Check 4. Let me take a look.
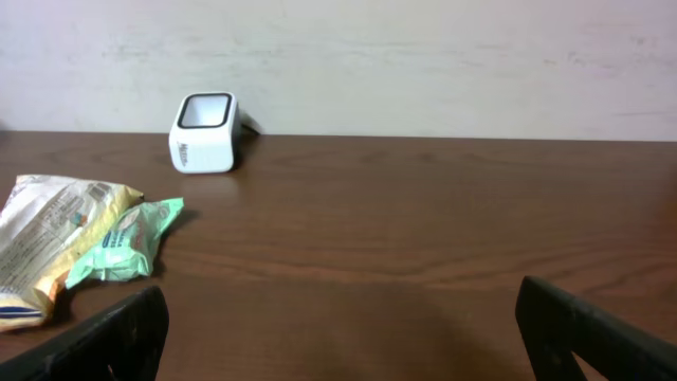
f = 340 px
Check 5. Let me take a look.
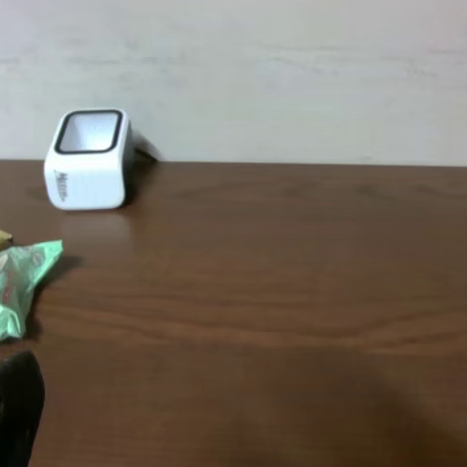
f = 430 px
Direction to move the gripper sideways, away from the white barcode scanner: right.
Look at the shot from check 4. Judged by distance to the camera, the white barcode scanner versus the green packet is farther.
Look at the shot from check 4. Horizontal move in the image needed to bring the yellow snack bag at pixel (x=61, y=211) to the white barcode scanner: right.
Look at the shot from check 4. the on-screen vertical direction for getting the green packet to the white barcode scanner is up
